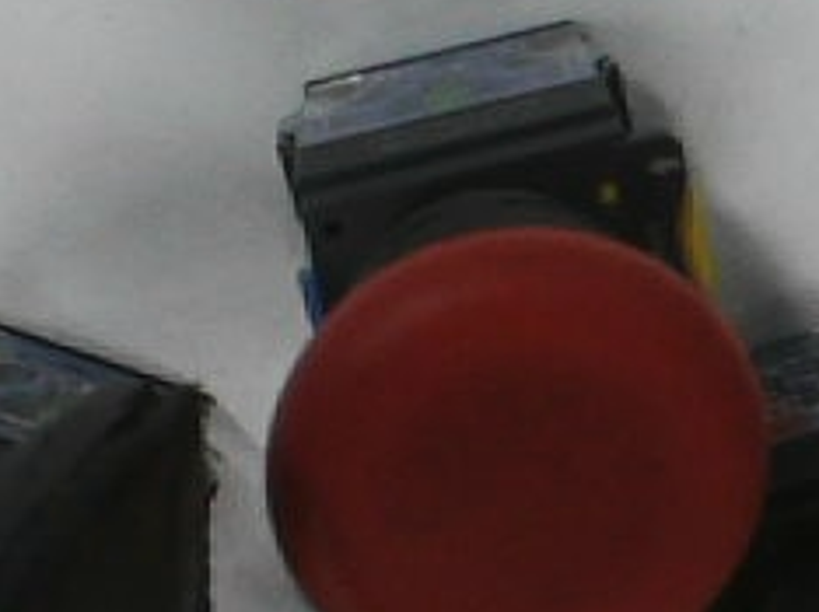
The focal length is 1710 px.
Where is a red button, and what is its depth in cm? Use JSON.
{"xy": [519, 424], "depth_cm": 12.8}
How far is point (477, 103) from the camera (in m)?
0.176
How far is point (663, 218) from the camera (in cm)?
16.5
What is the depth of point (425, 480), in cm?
12.8
